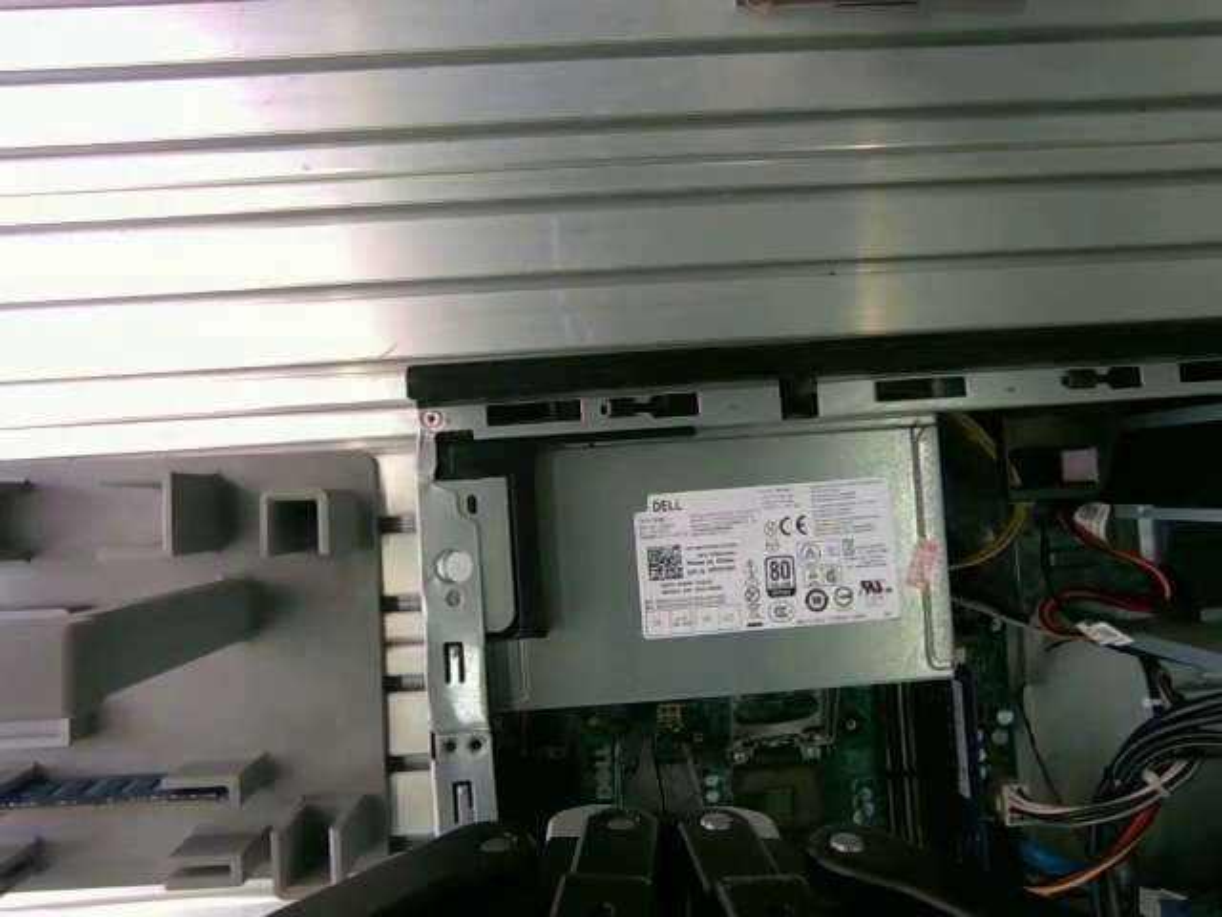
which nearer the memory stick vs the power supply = power supply
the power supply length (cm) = 12.0
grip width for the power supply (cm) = 7.9
